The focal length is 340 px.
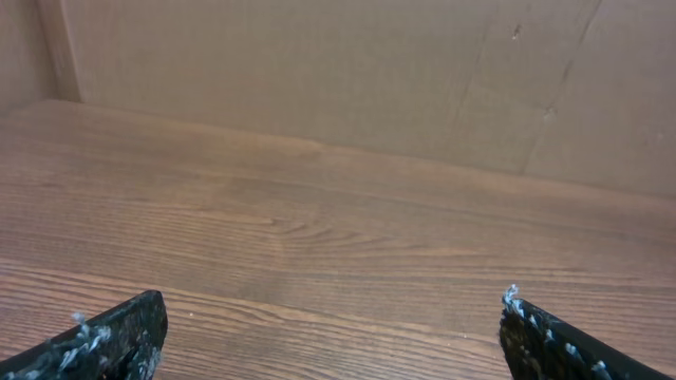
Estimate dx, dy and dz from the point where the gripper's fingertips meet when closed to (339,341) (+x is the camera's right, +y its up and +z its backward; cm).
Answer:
(0.1, -8.9, -18.2)

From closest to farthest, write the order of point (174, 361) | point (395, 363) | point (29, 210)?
1. point (174, 361)
2. point (395, 363)
3. point (29, 210)

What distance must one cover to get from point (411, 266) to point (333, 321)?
0.114 m

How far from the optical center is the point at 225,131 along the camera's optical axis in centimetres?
60.5

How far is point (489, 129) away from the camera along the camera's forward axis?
593 millimetres

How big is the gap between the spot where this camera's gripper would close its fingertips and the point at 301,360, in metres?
0.191

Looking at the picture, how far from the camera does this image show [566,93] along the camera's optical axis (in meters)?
0.555

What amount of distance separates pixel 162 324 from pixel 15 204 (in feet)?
1.324

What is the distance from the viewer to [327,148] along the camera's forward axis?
1.976ft

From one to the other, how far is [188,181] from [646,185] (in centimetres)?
77.7

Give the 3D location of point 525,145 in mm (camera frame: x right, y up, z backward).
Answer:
(328, 80, -602)

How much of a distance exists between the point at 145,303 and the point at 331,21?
1.755 ft

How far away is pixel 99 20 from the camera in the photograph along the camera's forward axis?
0.559 meters

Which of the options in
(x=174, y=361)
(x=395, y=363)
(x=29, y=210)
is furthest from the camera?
(x=29, y=210)

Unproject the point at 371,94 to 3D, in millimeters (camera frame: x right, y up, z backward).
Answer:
(54, 163, -580)

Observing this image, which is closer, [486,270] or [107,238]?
[107,238]

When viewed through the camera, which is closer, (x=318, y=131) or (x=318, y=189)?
(x=318, y=189)

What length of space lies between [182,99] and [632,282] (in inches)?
28.03

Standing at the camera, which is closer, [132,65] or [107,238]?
[107,238]

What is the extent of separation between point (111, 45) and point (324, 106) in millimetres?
375

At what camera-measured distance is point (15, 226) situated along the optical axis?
1.105 feet

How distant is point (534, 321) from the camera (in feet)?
0.264

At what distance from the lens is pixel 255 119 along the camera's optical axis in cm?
61.8

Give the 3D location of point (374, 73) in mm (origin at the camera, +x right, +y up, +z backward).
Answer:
(58, 193, -564)

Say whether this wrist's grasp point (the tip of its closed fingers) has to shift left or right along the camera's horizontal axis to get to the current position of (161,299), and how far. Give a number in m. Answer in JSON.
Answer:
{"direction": "left", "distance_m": 0.048}

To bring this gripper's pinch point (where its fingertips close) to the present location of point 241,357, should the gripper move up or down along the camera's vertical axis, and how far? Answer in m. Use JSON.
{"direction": "down", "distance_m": 0.091}

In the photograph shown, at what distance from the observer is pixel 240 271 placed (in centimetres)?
32.7
